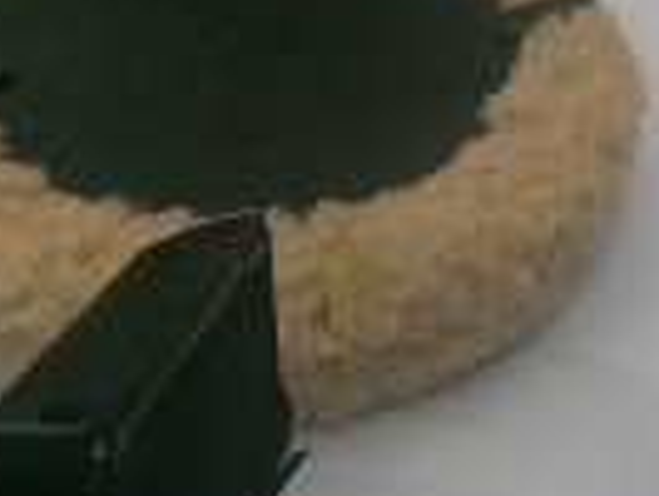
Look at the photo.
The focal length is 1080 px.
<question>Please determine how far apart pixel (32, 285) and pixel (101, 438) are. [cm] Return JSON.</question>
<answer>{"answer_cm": 7.5}</answer>
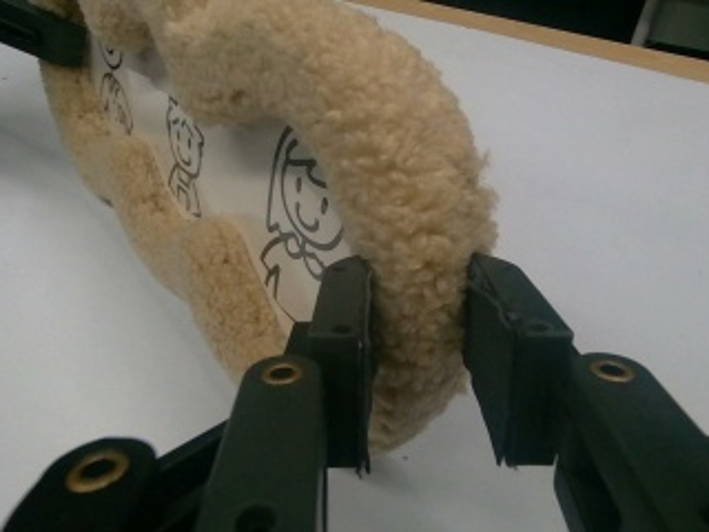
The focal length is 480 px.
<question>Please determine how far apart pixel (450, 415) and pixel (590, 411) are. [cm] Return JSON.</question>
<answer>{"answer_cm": 11.6}</answer>
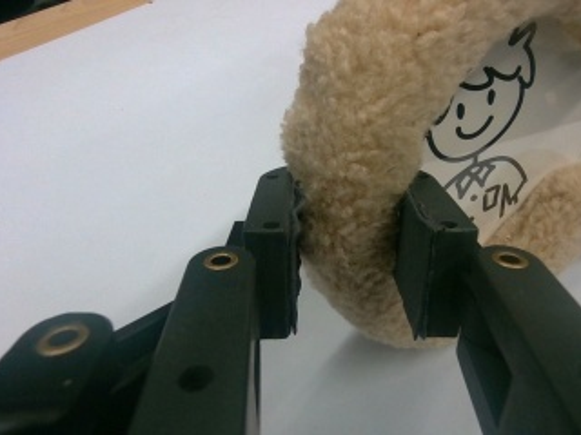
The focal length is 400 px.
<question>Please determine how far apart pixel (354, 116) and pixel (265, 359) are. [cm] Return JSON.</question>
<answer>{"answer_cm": 9.4}</answer>
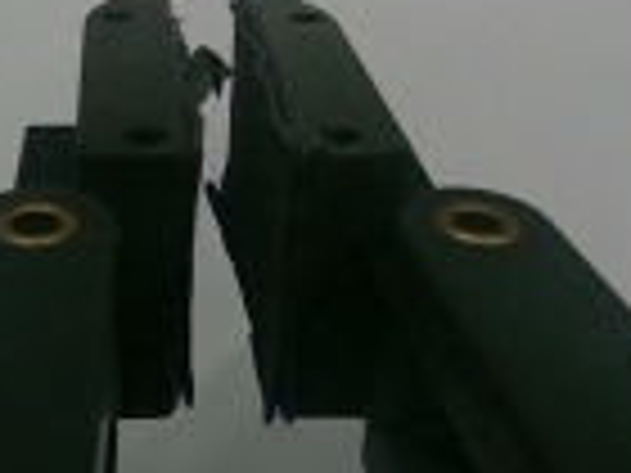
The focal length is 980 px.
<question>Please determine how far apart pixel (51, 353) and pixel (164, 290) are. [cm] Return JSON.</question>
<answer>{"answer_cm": 2.2}</answer>
